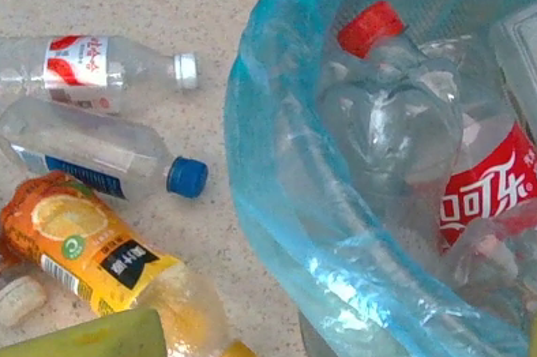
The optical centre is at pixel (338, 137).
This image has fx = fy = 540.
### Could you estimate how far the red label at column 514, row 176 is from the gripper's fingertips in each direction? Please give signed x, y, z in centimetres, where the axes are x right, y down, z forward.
(7.7, -1.7, 14.5)

